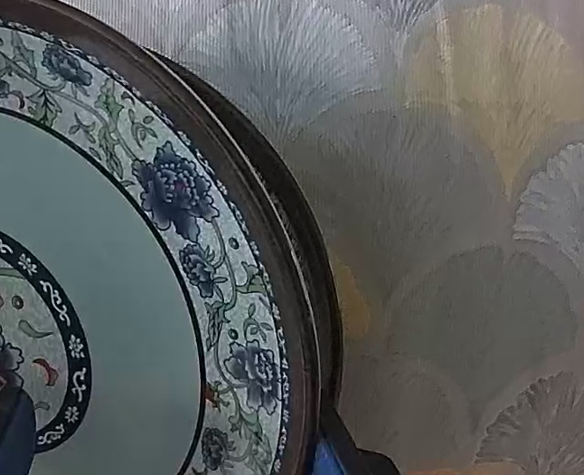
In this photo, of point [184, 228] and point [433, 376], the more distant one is point [433, 376].
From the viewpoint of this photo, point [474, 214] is 15 centimetres away.
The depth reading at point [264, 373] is 12 centimetres.
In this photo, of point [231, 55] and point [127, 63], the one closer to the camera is point [127, 63].
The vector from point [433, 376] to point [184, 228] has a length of 8 centimetres.
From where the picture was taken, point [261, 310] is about 12 centimetres away.
